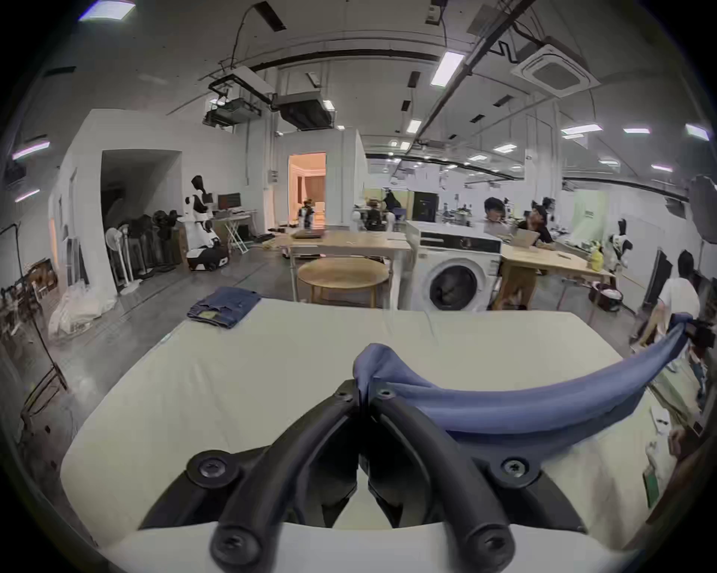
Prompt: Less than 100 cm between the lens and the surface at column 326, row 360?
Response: yes

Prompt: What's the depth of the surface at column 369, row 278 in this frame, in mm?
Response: around 1592 mm

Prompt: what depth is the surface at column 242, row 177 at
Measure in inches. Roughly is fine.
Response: around 185 in

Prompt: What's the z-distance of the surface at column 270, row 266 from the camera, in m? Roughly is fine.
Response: around 3.17 m

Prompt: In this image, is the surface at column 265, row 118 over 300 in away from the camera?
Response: no

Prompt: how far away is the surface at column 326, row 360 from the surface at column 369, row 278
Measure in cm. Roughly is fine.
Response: around 105 cm

